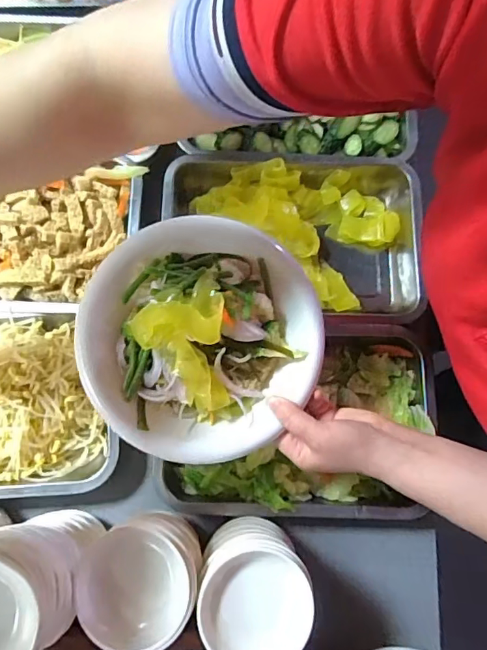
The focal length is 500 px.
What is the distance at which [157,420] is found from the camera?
1.434 feet

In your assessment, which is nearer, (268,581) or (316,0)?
(316,0)

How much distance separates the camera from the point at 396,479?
407mm

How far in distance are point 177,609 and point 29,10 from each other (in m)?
0.710

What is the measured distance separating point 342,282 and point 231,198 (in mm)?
168

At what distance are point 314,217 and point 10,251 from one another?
14.33 inches

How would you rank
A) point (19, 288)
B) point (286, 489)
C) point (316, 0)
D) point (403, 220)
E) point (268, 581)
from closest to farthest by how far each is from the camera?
point (316, 0), point (268, 581), point (286, 489), point (19, 288), point (403, 220)

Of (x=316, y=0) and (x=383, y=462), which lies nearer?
(x=316, y=0)

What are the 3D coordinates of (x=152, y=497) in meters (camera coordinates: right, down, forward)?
(-0.099, 0.189, 0.541)

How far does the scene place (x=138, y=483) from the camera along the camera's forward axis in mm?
552

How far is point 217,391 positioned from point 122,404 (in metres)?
0.083

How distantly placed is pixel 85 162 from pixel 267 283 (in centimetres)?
19.4

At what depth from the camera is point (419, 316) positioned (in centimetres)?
54.7

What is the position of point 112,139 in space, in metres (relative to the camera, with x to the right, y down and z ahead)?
(-0.083, -0.117, 0.313)

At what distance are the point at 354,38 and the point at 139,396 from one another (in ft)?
1.055

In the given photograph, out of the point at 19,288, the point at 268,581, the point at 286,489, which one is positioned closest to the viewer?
the point at 268,581

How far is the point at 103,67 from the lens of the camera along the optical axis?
27.4cm

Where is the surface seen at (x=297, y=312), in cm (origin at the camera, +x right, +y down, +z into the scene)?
(5.0, -1.1, 45.8)

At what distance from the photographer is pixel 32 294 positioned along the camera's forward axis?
56.4 centimetres

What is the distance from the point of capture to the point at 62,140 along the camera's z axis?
0.305m

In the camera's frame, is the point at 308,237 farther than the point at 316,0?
Yes

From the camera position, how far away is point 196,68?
258mm

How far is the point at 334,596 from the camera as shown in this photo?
0.533 meters
